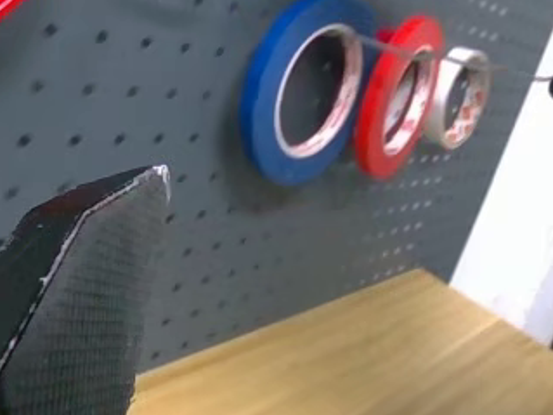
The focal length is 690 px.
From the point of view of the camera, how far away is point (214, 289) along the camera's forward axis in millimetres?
440

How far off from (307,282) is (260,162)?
18.5cm

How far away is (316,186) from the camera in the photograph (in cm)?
46.3

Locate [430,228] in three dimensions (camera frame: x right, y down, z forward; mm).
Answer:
(151, 20, 663)

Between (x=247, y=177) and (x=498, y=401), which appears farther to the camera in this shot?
(x=498, y=401)

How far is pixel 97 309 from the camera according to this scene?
0.08 metres

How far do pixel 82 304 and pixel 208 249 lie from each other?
33.6 centimetres

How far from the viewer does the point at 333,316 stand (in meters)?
0.57

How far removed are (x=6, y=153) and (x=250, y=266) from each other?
0.692 ft

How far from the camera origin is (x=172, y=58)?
316 millimetres

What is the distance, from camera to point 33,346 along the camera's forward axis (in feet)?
0.22

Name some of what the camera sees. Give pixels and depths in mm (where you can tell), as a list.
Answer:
- red tape (401, 94): 461 mm
- blue roll (305, 87)

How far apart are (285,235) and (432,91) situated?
0.15 m

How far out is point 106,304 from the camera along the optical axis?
0.08 metres

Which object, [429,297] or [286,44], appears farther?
[429,297]

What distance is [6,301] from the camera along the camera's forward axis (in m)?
0.07

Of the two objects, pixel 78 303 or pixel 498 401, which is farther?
pixel 498 401

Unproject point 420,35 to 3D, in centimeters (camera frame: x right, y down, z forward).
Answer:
(9.0, -10.8, 41.4)
